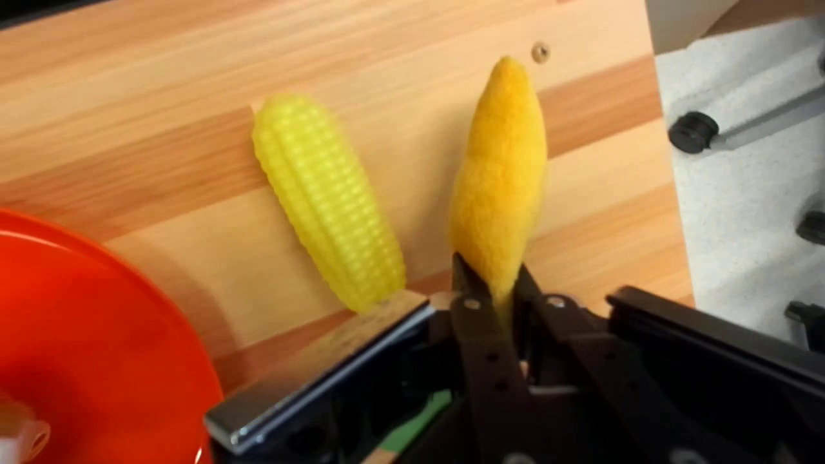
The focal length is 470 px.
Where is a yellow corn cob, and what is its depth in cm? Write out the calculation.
Location: (305, 153)
Endpoints: (289, 219), (367, 179)
Span in pixels = √((367 − 289)² + (219 − 179)²) = 88 px
Physical span ≈ 3.2 cm
Distance from the camera = focal length × physical span ÷ span in pixels = 470 × 3.2 ÷ 88 = 17.1 cm
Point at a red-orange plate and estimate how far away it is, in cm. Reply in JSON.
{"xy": [107, 366], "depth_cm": 18.5}
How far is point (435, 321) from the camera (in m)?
0.126
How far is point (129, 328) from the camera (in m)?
0.184
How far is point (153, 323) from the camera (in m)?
0.184
